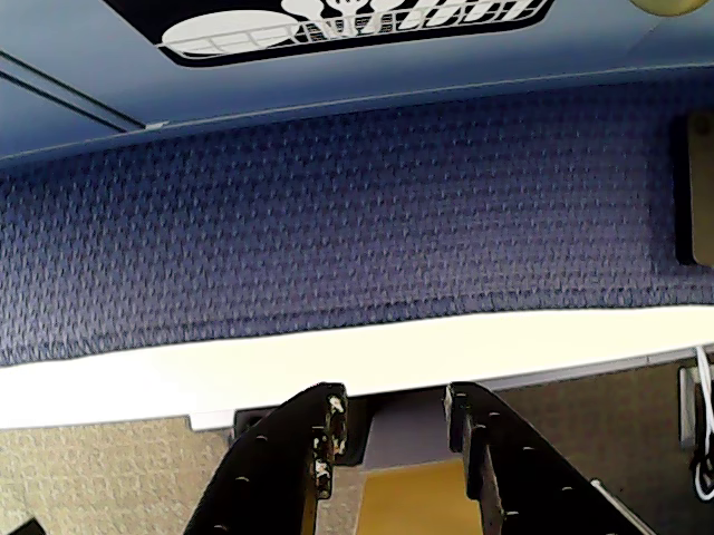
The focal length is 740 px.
1. Along the viewing direction, how far away is point (549, 233), in inches?
15.1
2. So how far away from us is point (537, 247) in this picture, in inches?
15.2
3. What distance is there between point (549, 233) and point (625, 208), in inches?
1.7
4. How far into the scene is point (295, 224), counting from the camera, in inches?
15.1
5. In three-dimensional space, how far apart are point (189, 288) and point (63, 319), in inches?
2.9
6. What's the camera depth reading for point (12, 263), in inches?
15.3
